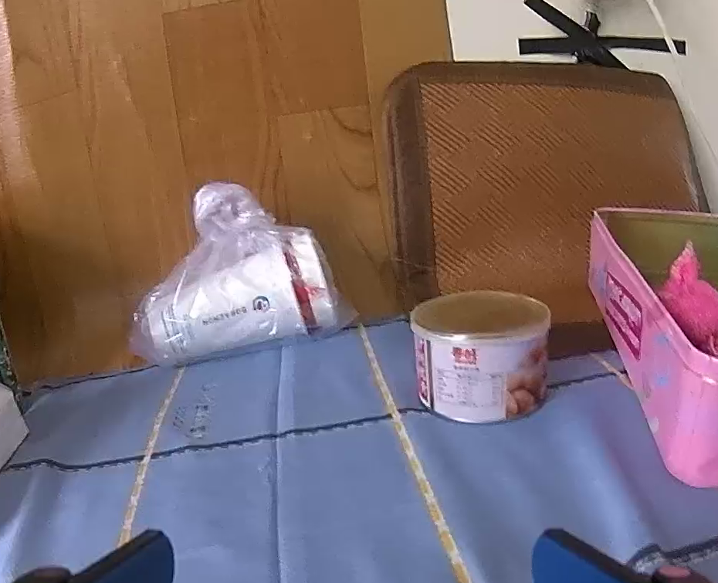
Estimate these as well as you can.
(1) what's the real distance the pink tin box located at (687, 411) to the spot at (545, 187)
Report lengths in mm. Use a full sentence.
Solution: The Euclidean distance from the pink tin box located at (687, 411) to the spot at (545, 187) measures 345 mm.
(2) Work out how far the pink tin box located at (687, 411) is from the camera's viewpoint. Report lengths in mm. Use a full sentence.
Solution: The pink tin box located at (687, 411) appears at a camera distance of 238 mm.
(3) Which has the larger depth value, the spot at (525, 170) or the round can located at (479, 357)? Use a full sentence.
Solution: Of the spot at (525, 170) and the round can located at (479, 357), the one sitting further away is the spot at (525, 170).
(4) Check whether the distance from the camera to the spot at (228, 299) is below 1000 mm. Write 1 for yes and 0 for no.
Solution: 1
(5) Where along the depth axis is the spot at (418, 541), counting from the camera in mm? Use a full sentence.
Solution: The camera depth at the spot at (418, 541) is 235 mm.
